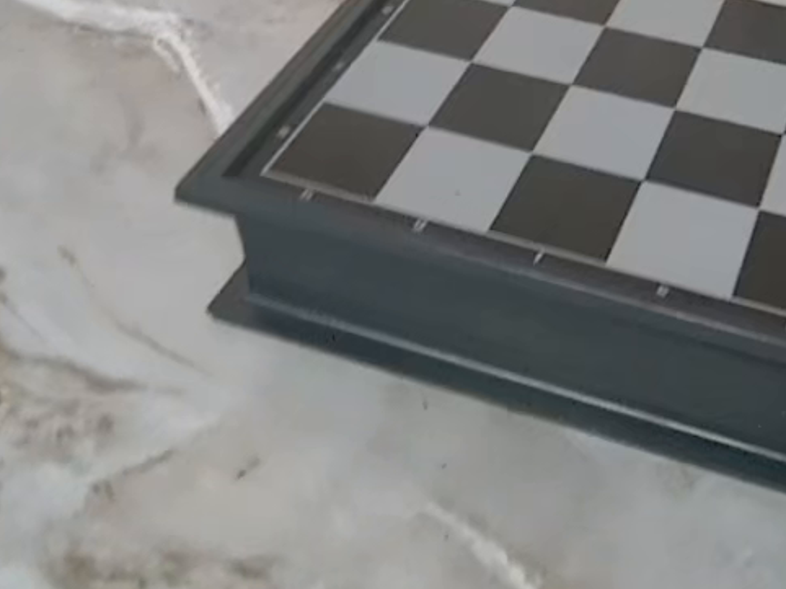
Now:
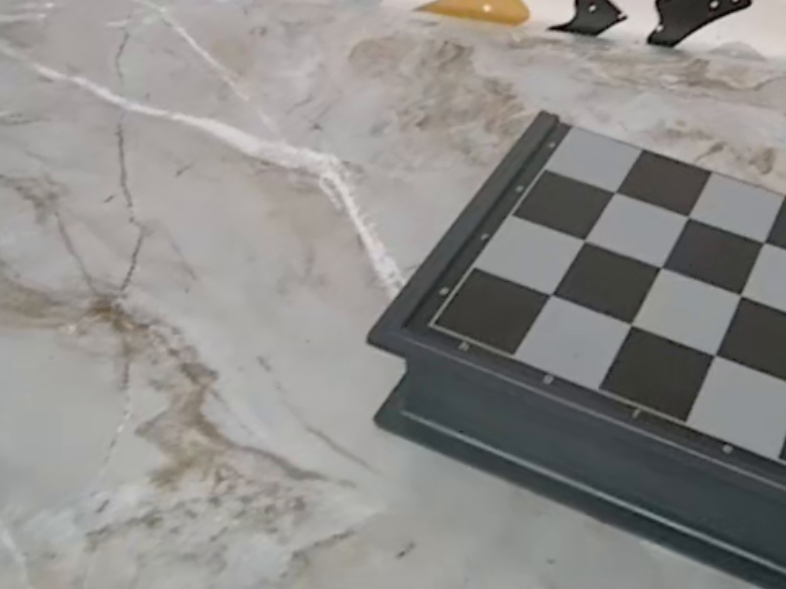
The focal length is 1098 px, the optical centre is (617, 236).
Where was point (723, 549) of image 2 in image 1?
[670, 428]
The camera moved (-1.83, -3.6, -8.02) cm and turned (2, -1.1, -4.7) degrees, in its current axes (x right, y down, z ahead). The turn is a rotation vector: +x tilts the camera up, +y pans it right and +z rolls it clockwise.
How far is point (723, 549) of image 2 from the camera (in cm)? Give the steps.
In image 1: (670, 428)
Lens distortion: small, but non-square pixels can throw off triangulation
Estimated depth ≈ 32.2 cm
